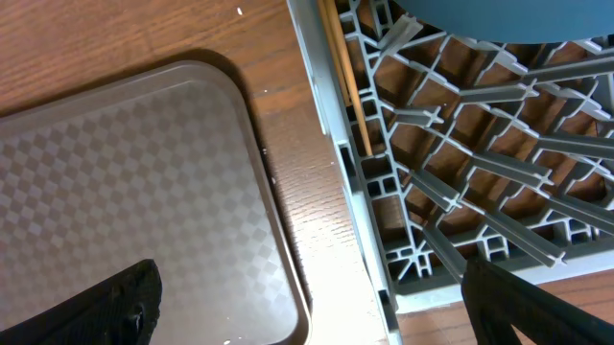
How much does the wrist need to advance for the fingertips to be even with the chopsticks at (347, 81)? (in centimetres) 17.5 cm
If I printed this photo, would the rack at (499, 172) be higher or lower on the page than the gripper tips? higher
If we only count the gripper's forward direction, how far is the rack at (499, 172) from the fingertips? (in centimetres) 14.2 cm
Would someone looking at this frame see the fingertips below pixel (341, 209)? yes
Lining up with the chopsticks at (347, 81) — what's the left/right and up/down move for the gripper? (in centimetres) right by 3.2 cm and up by 3.4 cm
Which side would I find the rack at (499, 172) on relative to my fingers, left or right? right
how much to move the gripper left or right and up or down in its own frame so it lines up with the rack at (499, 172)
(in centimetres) right by 14.7 cm and down by 2.7 cm
